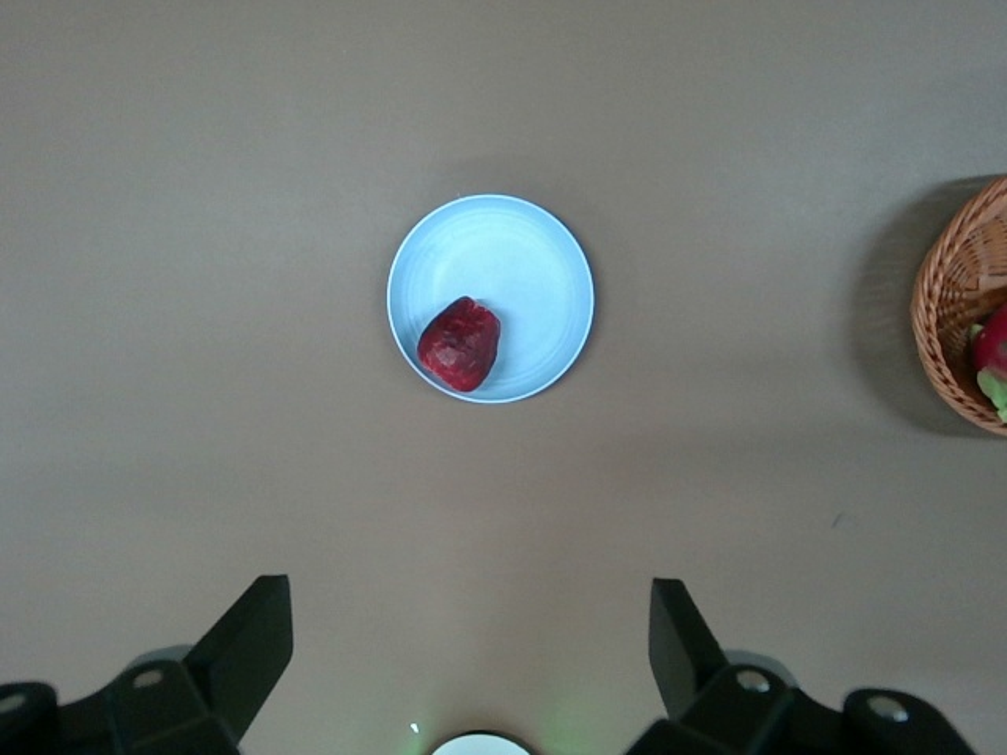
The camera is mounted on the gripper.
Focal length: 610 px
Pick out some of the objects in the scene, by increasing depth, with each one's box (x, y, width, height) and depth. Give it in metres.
- dark red fruit: [417, 296, 83, 96], 0.548 m
- brown wicker basket: [911, 176, 96, 260], 0.552 m
- light blue plate: [387, 195, 208, 208], 0.595 m

